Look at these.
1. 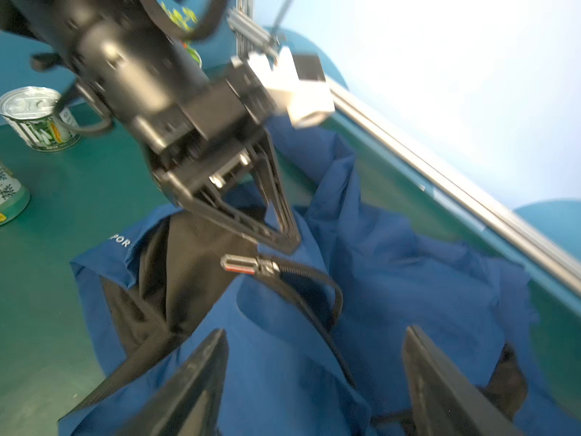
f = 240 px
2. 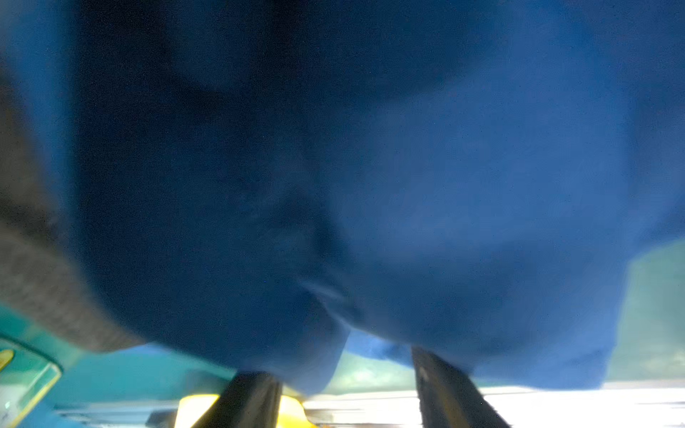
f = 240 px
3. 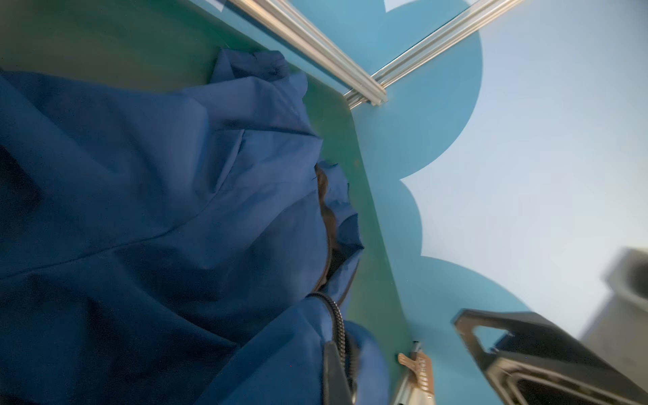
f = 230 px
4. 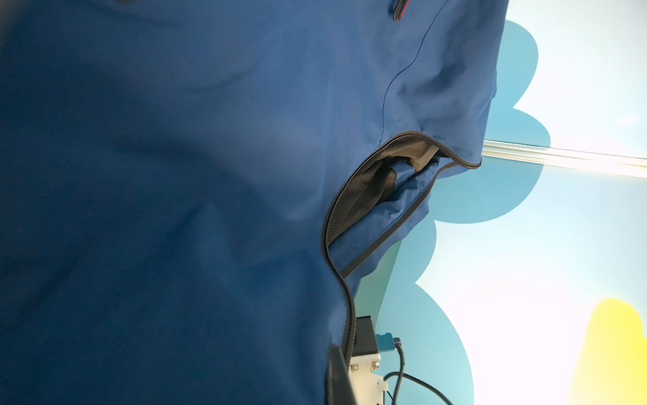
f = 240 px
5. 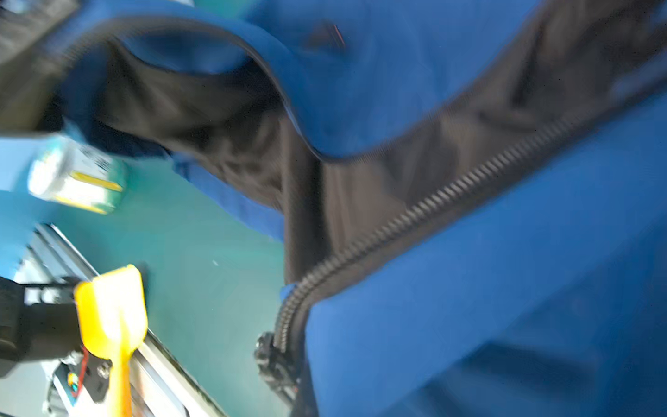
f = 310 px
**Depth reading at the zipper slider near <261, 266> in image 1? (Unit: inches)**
Roughly 6.7 in from the viewpoint.

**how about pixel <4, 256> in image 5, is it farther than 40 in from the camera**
Nope.

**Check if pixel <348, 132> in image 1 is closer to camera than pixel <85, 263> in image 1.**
Nope.

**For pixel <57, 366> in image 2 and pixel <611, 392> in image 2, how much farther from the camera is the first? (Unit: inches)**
Depth difference is 3.5 in.

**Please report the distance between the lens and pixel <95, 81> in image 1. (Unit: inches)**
5.4 in, roughly.

